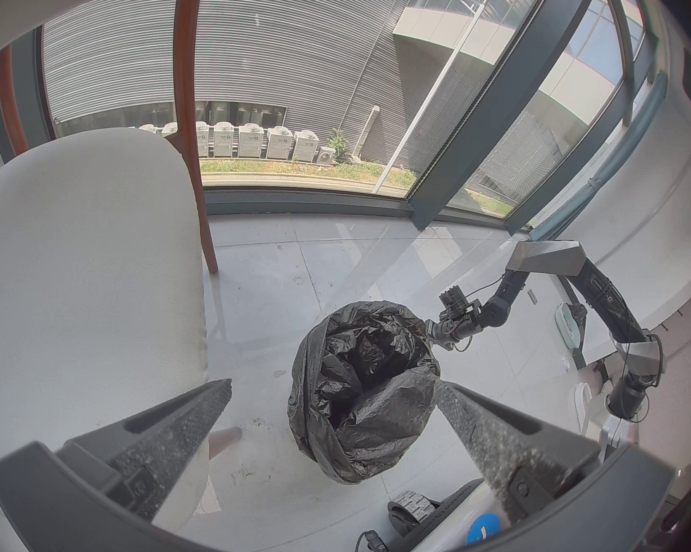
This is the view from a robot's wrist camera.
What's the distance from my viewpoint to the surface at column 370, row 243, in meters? 0.857 m
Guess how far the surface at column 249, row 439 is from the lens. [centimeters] 36.2 cm
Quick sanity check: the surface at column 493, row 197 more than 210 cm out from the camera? No
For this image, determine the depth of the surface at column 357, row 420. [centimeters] 23.2 cm
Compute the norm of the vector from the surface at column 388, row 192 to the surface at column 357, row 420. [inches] 38.7 in
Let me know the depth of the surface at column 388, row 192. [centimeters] 100.2 cm
